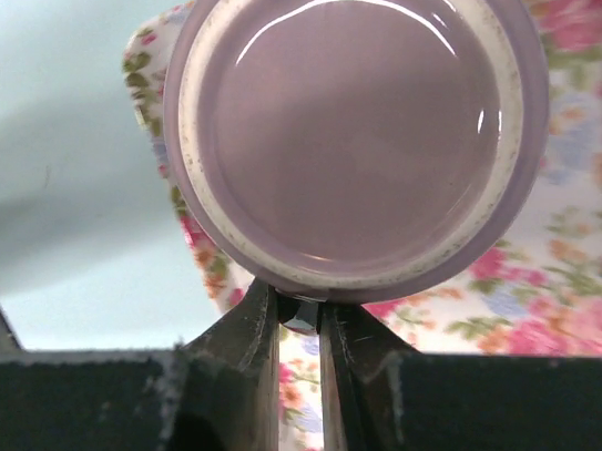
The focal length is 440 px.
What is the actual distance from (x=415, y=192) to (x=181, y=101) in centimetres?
6.0

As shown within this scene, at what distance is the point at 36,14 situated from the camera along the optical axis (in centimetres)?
22.3

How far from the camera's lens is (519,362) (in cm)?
3.4

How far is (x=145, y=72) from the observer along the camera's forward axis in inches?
8.44

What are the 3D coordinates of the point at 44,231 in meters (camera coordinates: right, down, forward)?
(-0.154, 0.003, 0.261)

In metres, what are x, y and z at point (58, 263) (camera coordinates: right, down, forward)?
(-0.149, 0.023, 0.266)

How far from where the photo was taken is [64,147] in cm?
24.2

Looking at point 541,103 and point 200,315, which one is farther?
point 200,315

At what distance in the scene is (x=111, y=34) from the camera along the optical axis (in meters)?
0.219

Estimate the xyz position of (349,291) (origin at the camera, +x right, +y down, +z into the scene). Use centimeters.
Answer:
(1.2, 1.6, 10.6)

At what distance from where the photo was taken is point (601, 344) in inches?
8.64

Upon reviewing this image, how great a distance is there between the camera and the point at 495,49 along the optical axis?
94 millimetres

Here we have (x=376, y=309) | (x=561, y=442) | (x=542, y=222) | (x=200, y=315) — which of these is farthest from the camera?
(x=200, y=315)

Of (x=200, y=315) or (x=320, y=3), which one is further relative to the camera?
(x=200, y=315)

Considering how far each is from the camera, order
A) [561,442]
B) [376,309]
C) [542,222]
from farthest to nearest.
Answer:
[376,309] → [542,222] → [561,442]

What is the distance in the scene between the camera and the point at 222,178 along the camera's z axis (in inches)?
4.25

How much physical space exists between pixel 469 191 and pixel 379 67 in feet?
0.117

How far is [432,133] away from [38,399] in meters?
0.092

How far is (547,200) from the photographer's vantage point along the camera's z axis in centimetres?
20.4

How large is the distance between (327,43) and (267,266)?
0.179 ft

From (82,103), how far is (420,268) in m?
0.209

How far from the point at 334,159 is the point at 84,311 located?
0.763 ft

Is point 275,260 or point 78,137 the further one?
point 78,137
